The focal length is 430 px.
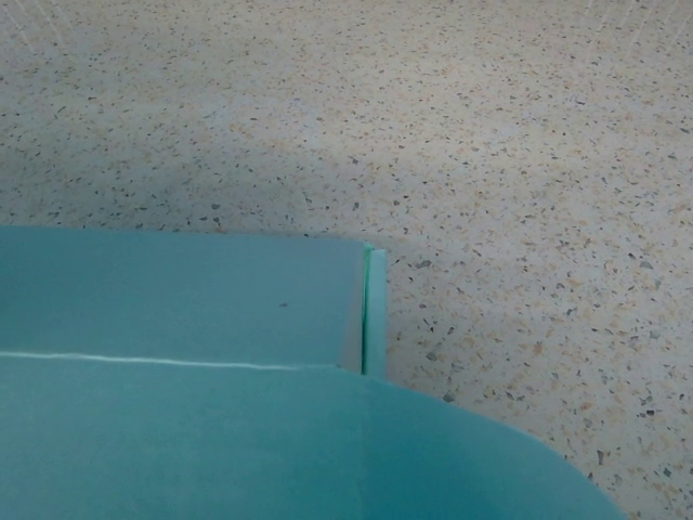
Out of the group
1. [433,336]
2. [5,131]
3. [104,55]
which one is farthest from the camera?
[104,55]

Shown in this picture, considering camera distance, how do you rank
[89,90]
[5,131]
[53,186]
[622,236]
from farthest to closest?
[89,90]
[5,131]
[53,186]
[622,236]

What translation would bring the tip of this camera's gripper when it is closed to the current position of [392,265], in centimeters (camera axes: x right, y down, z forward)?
(1.9, -3.4, 10.2)

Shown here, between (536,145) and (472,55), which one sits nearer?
(536,145)

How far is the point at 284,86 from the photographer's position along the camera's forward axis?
27.2 cm

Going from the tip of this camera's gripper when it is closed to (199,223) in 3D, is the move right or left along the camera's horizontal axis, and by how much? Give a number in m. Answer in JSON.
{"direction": "left", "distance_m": 0.075}

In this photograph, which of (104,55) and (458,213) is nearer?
(458,213)

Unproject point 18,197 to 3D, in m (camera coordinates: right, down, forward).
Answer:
(-0.176, -0.036, 0.224)

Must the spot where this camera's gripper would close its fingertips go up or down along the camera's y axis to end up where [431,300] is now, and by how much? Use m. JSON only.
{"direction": "up", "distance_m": 0.019}

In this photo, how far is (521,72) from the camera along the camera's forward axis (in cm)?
27.6

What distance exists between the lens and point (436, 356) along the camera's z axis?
6.73 inches

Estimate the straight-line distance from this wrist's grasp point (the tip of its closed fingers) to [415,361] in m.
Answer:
0.081

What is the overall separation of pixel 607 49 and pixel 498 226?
186 millimetres

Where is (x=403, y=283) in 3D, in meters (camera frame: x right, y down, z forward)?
(0.025, 0.008, 0.190)

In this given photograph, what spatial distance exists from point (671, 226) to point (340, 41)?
23.5cm

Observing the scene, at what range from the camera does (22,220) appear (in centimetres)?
21.5

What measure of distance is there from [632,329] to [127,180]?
0.256 meters

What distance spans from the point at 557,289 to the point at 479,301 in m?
0.036

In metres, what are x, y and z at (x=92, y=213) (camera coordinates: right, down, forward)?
(-0.131, -0.026, 0.216)

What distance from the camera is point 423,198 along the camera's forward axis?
0.217 meters

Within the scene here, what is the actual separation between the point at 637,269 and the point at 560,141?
87 millimetres

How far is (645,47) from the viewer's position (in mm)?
288

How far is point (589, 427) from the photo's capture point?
0.508 feet

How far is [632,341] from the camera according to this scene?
6.79 inches

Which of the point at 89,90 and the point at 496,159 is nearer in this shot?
the point at 496,159

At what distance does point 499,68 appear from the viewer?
27.8cm

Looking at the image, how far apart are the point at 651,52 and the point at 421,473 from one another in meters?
0.340
